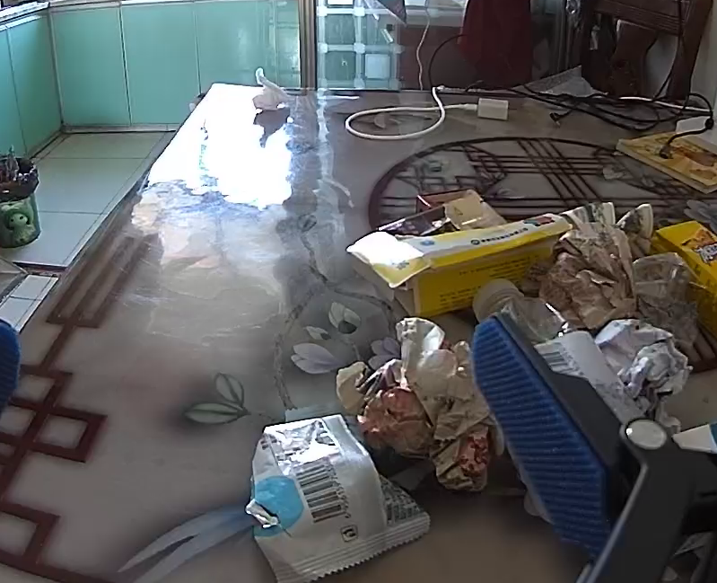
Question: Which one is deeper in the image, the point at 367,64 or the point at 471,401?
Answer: The point at 367,64

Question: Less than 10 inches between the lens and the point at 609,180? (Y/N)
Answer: N

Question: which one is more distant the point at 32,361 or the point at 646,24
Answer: The point at 646,24

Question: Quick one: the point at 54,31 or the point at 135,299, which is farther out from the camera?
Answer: The point at 54,31

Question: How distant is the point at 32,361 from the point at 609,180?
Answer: 22.8 inches

